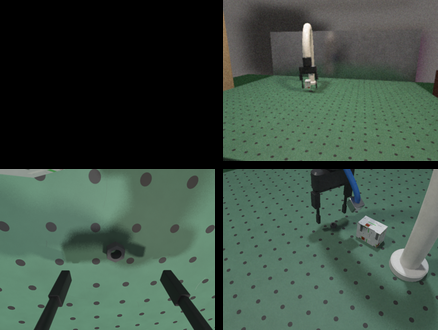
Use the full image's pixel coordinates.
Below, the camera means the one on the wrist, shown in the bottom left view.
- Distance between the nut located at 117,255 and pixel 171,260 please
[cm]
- 7.6 cm
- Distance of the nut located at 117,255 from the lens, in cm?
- 12.4 cm
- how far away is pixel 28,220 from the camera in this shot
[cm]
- 10.0 cm
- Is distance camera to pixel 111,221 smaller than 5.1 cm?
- No
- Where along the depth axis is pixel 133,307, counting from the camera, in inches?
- 7.6 in
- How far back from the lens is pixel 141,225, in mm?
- 113 mm
